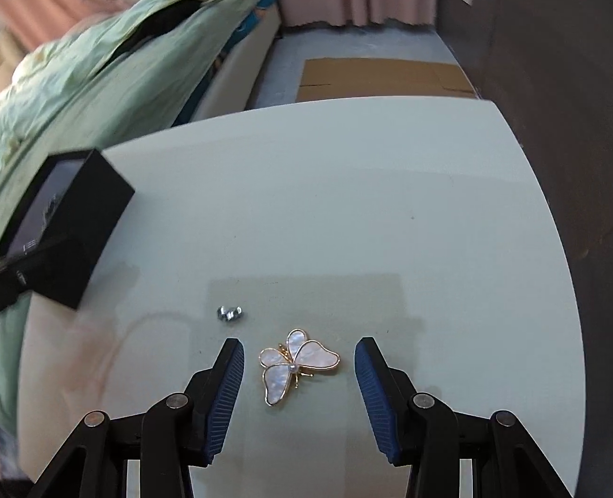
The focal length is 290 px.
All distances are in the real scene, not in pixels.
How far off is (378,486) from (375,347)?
0.072m

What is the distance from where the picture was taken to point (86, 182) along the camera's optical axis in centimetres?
16.5

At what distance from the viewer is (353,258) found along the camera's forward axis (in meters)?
0.155

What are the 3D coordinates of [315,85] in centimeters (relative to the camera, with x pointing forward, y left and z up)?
(96.3, -3.9, 61.3)

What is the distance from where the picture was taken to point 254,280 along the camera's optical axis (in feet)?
0.524

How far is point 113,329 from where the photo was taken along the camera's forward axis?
160mm

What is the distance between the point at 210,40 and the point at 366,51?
805 mm

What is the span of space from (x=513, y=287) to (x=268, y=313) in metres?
0.136

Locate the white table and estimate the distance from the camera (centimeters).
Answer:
(340, 184), 17.9 centimeters

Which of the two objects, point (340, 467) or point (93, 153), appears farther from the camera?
point (93, 153)

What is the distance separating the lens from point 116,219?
0.202 m

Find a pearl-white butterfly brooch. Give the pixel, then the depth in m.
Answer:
[296, 365], 0.133 m

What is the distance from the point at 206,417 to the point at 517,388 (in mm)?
142

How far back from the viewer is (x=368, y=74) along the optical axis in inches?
37.66

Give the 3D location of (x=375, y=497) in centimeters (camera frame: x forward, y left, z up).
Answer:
(9.6, -3.4, -11.5)

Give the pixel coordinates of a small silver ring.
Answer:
(229, 313)

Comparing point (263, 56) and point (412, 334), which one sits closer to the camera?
point (412, 334)

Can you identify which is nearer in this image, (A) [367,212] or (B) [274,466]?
(B) [274,466]

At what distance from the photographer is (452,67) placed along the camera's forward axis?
932 millimetres

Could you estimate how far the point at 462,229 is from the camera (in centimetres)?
15.0
